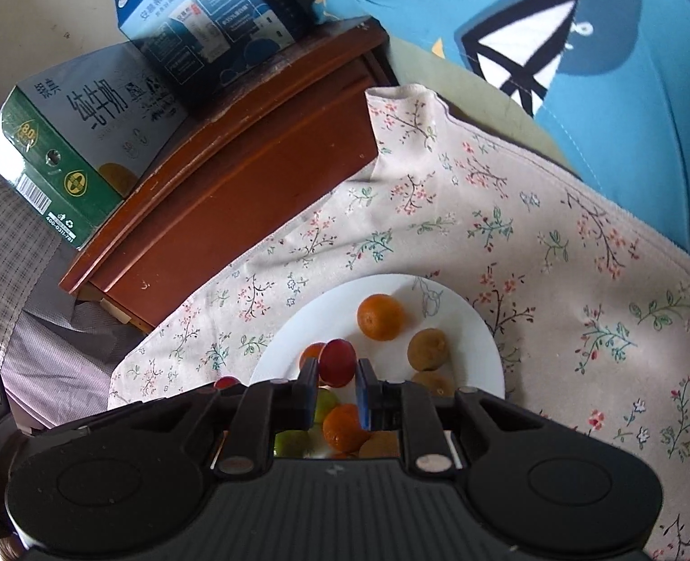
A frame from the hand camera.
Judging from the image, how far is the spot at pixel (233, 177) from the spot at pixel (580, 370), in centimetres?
Best guess: 35.6 centimeters.
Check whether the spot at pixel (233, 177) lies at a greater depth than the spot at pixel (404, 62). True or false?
true
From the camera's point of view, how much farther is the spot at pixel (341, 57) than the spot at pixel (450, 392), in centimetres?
Roughly 8.3 centimeters.
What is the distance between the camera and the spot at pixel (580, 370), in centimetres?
The camera is 16.5 centimeters from the spot at pixel (580, 370).
